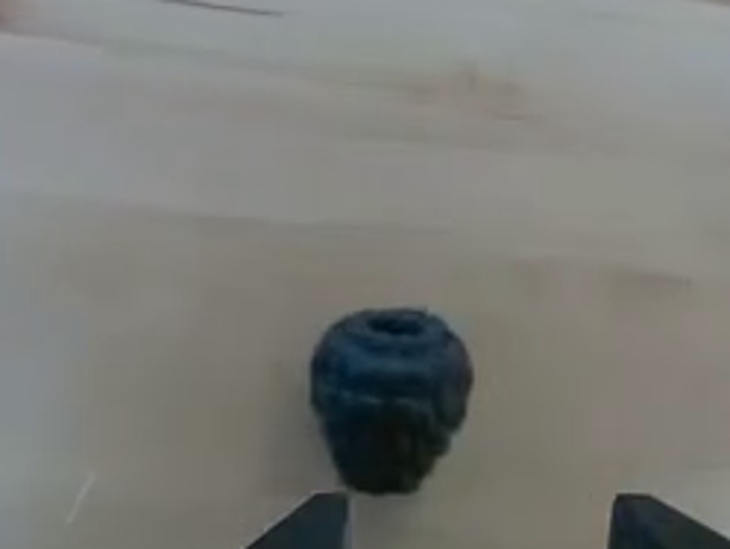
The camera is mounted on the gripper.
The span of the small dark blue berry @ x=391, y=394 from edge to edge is 2.2 cm.
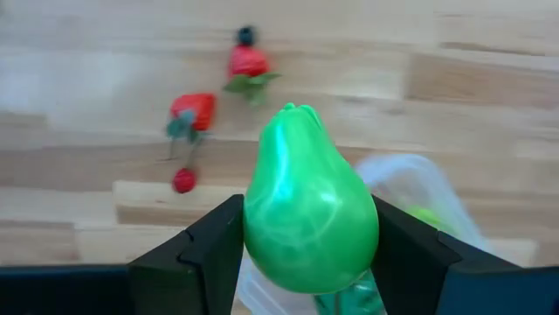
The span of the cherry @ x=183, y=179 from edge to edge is 2.0 cm.
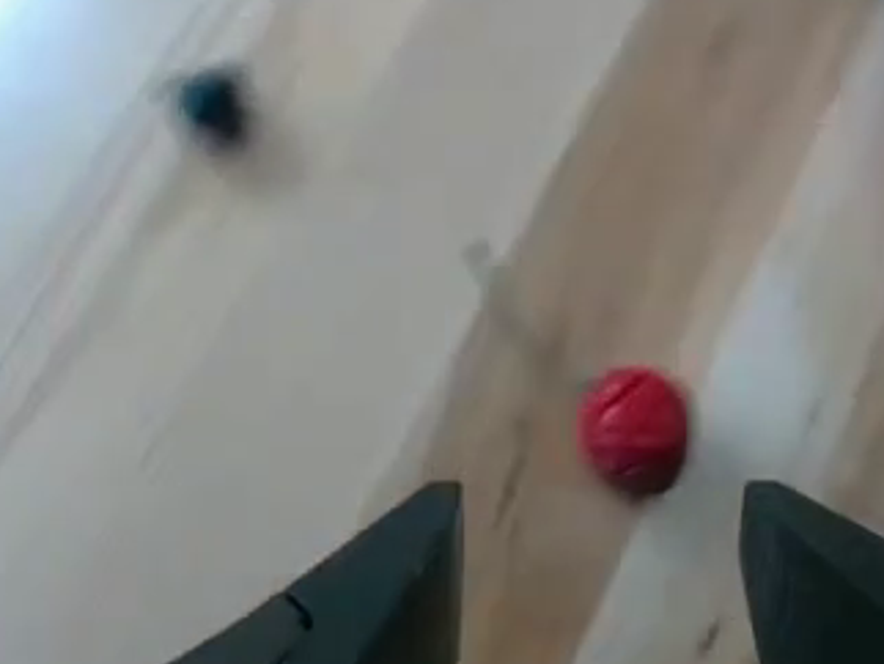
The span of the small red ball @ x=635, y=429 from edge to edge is 1.9 cm.
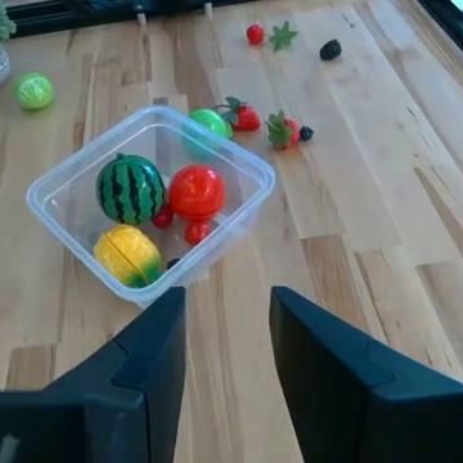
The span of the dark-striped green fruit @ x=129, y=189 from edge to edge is 6.2 cm.
